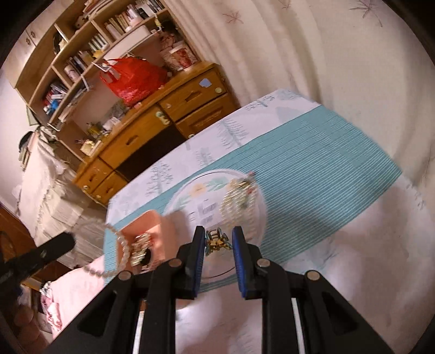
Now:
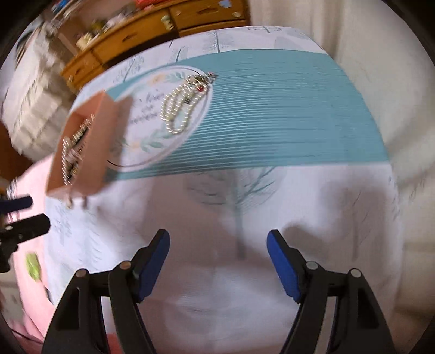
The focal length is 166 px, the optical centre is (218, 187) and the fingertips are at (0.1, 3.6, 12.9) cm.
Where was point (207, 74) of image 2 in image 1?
[247, 175]
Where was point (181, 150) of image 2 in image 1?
[262, 249]
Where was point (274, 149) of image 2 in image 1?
[329, 219]
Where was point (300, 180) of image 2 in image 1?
[355, 232]
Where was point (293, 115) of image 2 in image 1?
[330, 184]
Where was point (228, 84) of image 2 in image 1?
[270, 178]
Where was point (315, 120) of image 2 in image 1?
[345, 180]
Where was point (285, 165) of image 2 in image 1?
[341, 227]
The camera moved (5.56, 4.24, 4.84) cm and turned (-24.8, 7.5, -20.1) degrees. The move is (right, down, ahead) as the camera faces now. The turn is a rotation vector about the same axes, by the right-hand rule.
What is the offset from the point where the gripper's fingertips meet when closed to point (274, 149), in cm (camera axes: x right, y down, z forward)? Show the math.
In image 1: (329, 219)
Lens distortion: too large to triangulate
Estimated depth ≈ 16.1 cm
Right of the camera ≈ 5.8 cm
Down from the camera ≈ -3.9 cm
From the fingertips = (right, down, depth) - fingertips = (5.8, -3.9, 16.1) - (0.1, 3.6, 12.9) = (5.7, -7.5, 3.2) cm
Is that point where the fingertips would close? no
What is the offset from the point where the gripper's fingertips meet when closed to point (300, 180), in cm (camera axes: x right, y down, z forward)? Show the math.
In image 1: (355, 232)
Lens distortion: too large to triangulate
Estimated depth ≈ 14.8 cm
Right of the camera ≈ 8.0 cm
Down from the camera ≈ -0.7 cm
From the fingertips = (right, down, depth) - fingertips = (8.0, -0.7, 14.8) - (0.1, 3.6, 12.9) = (7.9, -4.3, 1.9) cm
Is that point where the fingertips would close? no
